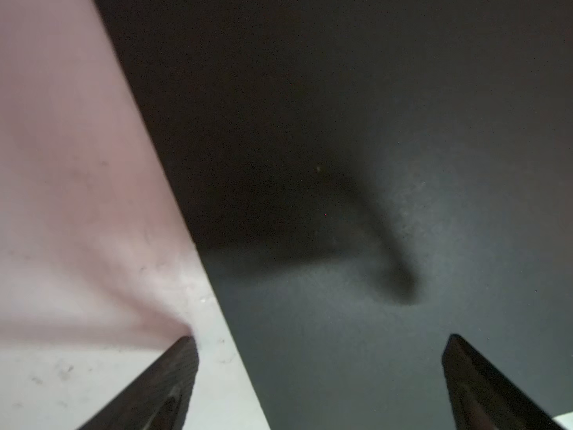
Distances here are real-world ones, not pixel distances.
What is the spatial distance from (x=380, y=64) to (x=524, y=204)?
0.241ft

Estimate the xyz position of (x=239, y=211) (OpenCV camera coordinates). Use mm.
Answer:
(-13, -1, 80)

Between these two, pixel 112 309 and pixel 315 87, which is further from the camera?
pixel 112 309

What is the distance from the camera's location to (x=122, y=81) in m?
0.062

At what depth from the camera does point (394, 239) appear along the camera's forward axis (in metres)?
0.090

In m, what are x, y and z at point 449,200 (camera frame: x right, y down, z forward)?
(0.055, -0.005, 0.083)

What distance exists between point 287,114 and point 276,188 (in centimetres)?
2.0

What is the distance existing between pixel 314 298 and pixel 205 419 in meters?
0.083

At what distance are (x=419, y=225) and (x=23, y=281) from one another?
12.3 cm

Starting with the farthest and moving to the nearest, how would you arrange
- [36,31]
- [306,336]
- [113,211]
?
[306,336]
[113,211]
[36,31]

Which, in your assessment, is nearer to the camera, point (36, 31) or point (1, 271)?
point (36, 31)

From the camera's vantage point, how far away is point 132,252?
0.084 m

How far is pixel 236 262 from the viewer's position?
0.089 metres

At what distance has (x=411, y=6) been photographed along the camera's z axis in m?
0.056

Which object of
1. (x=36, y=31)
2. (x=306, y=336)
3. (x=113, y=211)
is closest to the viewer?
(x=36, y=31)

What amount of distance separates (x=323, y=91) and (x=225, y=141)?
0.092 feet

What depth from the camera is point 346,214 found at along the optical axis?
0.084 metres

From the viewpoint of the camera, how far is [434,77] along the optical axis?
64 mm

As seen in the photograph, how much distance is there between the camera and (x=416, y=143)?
0.073 meters

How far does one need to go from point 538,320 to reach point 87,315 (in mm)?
193

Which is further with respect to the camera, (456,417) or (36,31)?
(456,417)

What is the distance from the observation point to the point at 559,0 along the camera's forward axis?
56 millimetres

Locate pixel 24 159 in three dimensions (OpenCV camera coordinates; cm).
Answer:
(-6.1, -1.2, 6.9)
